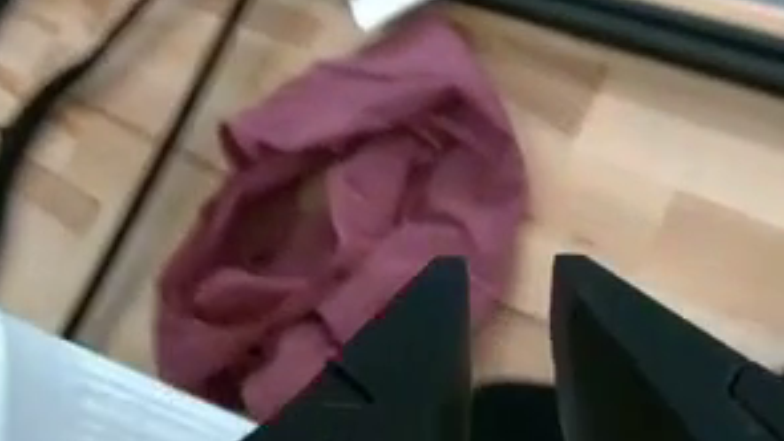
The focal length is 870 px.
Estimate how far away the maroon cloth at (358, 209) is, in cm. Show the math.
True span: about 17.7 cm
Endpoints: (160, 299), (514, 140)
Span in the image = sqrt((514 - 160)^2 + (299 - 140)^2) = 388 px
Depth = focal length * true span / span in the image = 870 * 17.7 / 388 = 39.7 cm
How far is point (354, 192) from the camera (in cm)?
39.7
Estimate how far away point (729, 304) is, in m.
0.348
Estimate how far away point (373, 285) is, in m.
0.375
